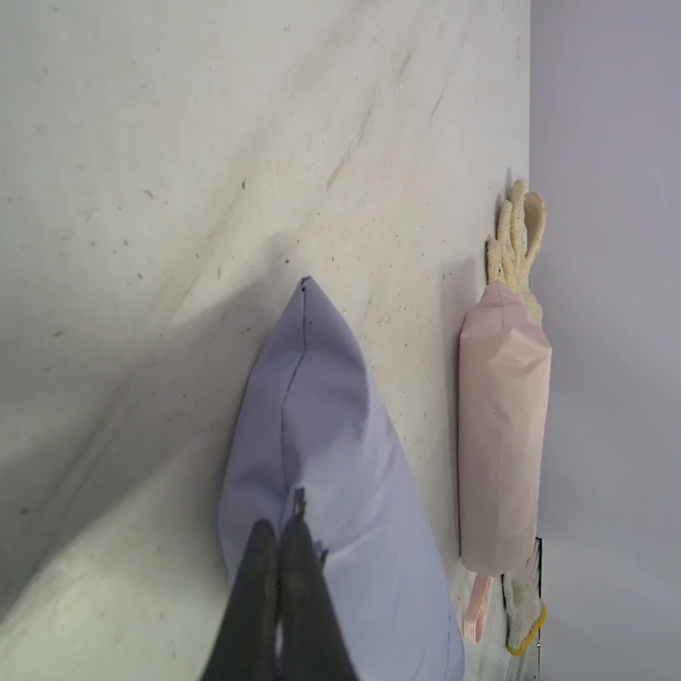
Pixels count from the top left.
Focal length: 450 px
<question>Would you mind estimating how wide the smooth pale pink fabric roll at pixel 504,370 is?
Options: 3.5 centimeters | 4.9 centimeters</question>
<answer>4.9 centimeters</answer>
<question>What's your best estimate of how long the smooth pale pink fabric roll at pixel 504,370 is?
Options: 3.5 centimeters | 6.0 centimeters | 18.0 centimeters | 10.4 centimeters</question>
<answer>18.0 centimeters</answer>
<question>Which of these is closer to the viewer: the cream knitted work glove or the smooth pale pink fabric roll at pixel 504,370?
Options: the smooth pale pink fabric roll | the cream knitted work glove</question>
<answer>the smooth pale pink fabric roll</answer>
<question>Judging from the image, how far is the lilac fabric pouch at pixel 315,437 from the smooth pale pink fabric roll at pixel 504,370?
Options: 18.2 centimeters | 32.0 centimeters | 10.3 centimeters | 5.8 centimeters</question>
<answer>18.2 centimeters</answer>
